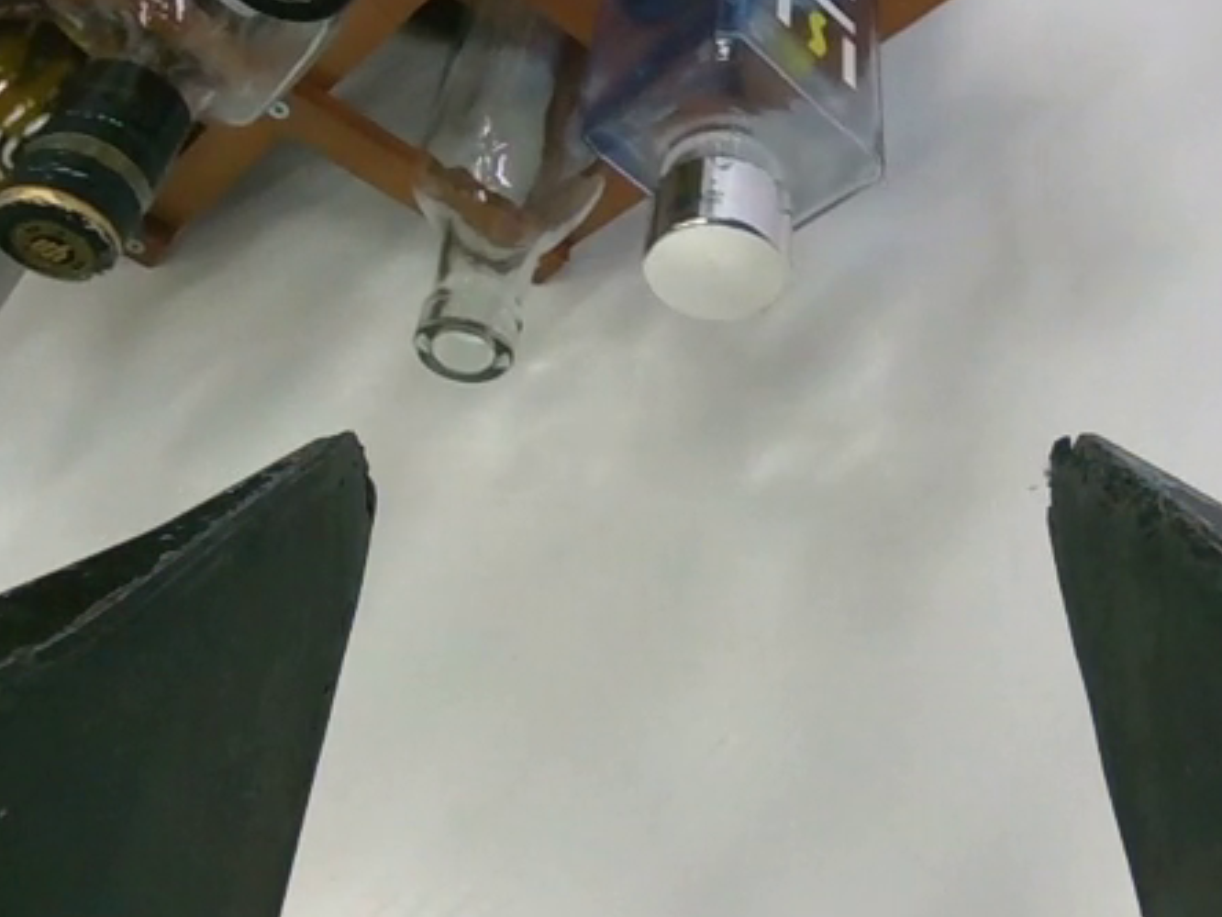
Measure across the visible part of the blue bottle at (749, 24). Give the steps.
Physical span ≈ 7.5 cm
Opposite edges: (598, 24), (876, 24)
Apparent span = 876 - 598 = 278 px
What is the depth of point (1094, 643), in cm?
13.2
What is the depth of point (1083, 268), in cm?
46.4
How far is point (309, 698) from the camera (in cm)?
12.7
